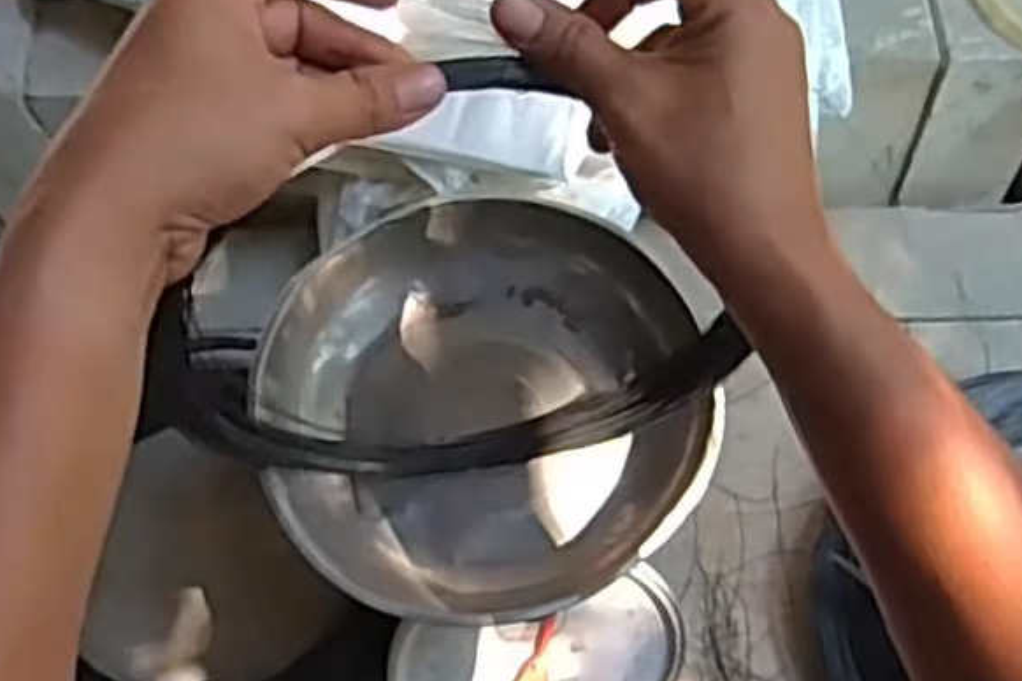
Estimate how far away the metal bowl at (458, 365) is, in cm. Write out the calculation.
Edge pixels: (251, 414), (725, 414)
True span ≈ 25.9 cm
Span in the image = 725 - 251 = 474 px
Focal length ≈ 1210 px
Depth = focal length * true span / span in the image = 1210 * 25.9 / 474 = 66.1 cm
